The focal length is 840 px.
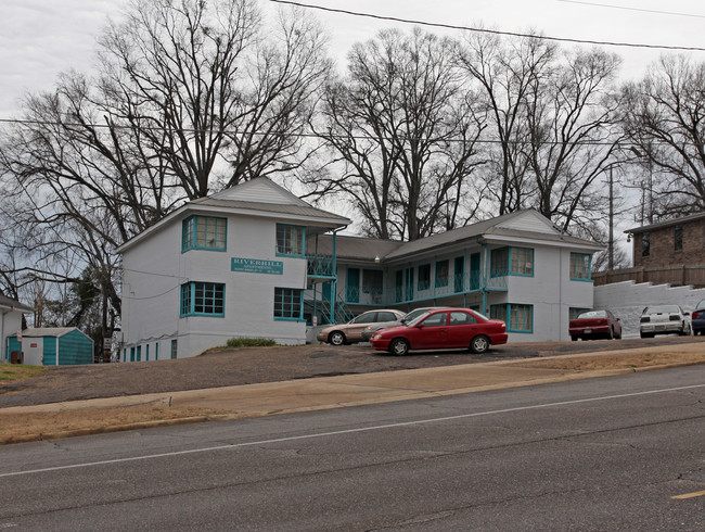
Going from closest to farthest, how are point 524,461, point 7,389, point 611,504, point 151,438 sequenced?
point 611,504 < point 524,461 < point 151,438 < point 7,389

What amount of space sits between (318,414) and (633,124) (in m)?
45.9

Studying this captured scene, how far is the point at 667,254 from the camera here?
47.4 m

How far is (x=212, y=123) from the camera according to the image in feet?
165

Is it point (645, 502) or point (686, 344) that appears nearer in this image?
point (645, 502)

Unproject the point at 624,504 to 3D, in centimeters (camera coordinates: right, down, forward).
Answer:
(237, 208, 731)

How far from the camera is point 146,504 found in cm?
804

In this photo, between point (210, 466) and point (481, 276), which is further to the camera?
point (481, 276)

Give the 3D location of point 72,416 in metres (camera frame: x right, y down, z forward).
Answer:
(-5.19, 2.78, 15.53)

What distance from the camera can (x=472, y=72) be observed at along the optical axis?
56.3 m

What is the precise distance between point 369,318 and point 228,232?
24.7 feet

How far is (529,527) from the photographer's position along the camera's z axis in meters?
6.76

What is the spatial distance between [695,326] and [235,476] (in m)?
25.4

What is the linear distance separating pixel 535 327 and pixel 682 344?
15.1 metres

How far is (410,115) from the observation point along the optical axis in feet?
184

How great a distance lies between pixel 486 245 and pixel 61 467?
32044 millimetres

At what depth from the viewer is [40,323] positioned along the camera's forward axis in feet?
227

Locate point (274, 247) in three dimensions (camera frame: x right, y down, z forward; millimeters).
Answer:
(-3336, -817, 36094)

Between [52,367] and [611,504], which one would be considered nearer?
[611,504]

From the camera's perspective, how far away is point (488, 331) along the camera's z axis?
1019 inches

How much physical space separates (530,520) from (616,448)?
3265 millimetres

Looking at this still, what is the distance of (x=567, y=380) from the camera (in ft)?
60.1

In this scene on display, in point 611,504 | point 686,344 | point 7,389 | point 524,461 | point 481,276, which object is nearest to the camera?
point 611,504
